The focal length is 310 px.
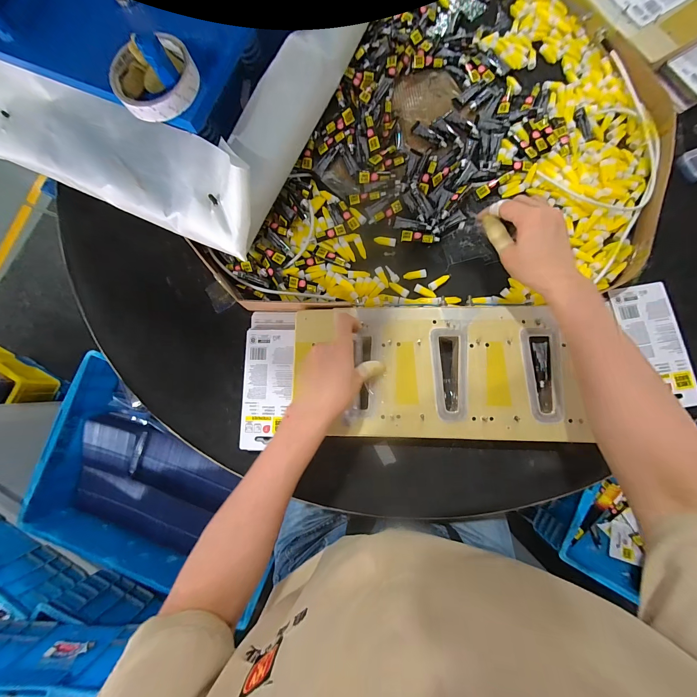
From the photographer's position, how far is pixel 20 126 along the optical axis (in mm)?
440

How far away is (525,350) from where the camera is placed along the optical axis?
0.38 meters

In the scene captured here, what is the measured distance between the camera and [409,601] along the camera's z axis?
0.21 metres

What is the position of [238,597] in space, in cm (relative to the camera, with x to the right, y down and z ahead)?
(-9.6, 21.7, 26.8)

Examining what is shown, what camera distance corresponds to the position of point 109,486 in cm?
68.5

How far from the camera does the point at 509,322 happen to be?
385mm

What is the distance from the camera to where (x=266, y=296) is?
0.45m

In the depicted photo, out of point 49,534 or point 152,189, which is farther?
point 49,534

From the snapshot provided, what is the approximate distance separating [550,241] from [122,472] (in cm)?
85.6

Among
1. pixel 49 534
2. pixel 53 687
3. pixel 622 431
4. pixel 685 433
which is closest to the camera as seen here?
pixel 685 433

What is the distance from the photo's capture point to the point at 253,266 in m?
0.45

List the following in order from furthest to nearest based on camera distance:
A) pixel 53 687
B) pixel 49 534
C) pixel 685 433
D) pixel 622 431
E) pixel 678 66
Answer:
1. pixel 49 534
2. pixel 678 66
3. pixel 53 687
4. pixel 622 431
5. pixel 685 433

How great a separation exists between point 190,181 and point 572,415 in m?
0.55

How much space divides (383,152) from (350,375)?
0.34 m

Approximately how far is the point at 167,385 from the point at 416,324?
0.37 metres

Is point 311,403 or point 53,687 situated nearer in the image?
point 311,403

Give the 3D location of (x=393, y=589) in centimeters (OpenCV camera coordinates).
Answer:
(3.3, 17.6, 22.5)

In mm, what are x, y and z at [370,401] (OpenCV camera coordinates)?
(27, 67, 386)

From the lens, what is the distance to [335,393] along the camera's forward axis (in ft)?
1.04

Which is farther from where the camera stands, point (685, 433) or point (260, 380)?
point (260, 380)

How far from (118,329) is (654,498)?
66.6 cm

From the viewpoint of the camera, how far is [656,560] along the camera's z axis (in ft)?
0.71

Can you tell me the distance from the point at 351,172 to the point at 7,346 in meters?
1.74
